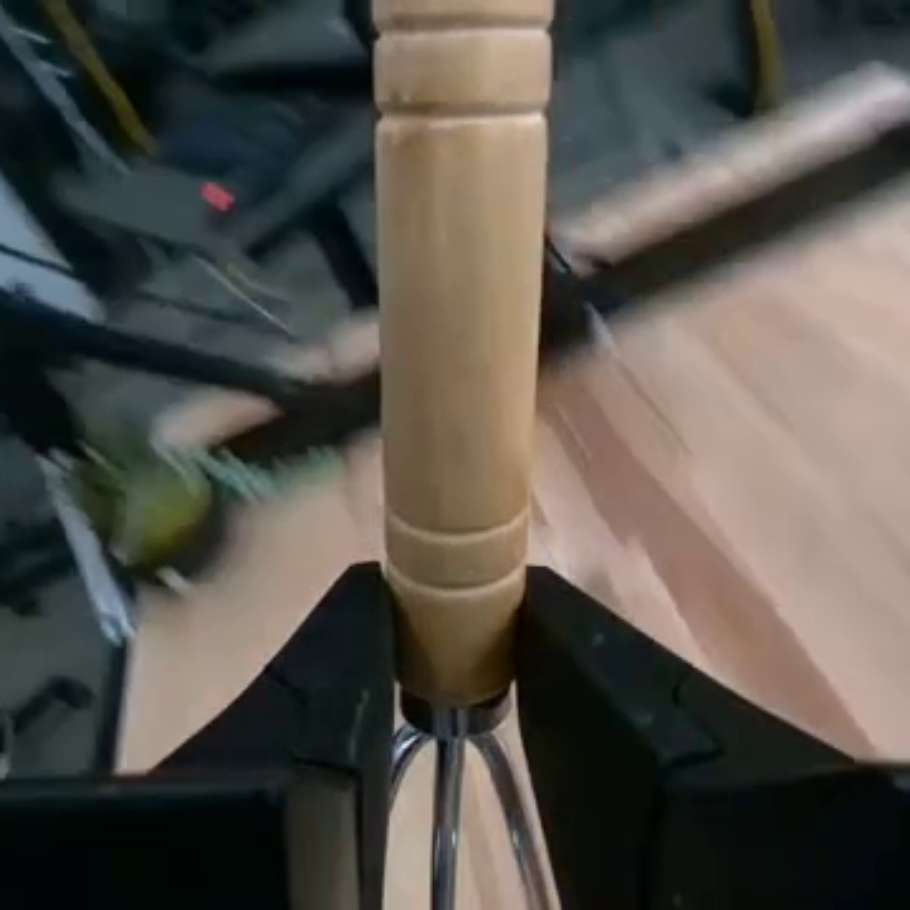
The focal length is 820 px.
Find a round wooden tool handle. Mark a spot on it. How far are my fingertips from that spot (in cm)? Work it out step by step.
Where the fingertips would meet: at (465, 593), depth ≈ 10.9 cm
Round wooden tool handle: at (461, 49), depth ≈ 7.5 cm
Ahead = object depth − fingertip depth = 7.5 − 10.9 = -3.4 cm
Right of the fingertips ≈ -0.4 cm
Down from the fingertips ≈ -5.6 cm
Straight-line distance = √(ahead² + right² + down²) = √((-3.4)² + (-0.4)² + (-5.6)²) = 6.6 cm
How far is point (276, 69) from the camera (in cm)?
125.6
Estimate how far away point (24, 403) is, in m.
0.610
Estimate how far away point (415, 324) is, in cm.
8.6
